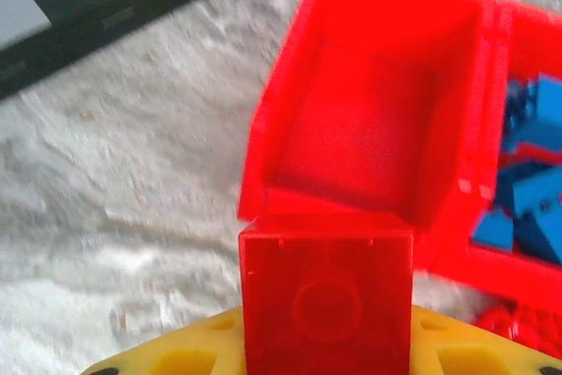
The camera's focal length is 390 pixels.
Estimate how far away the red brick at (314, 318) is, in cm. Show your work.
True size ≈ 2.9 cm
Edge pixels: (244, 318), (410, 318)
Apparent size = 410 - 244 = 166 px
Distance = focal length · true size / apparent size = 390 · 2.9 / 166 = 6.8 cm
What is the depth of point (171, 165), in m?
0.268
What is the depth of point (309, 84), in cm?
29.7
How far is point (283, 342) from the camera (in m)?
0.067
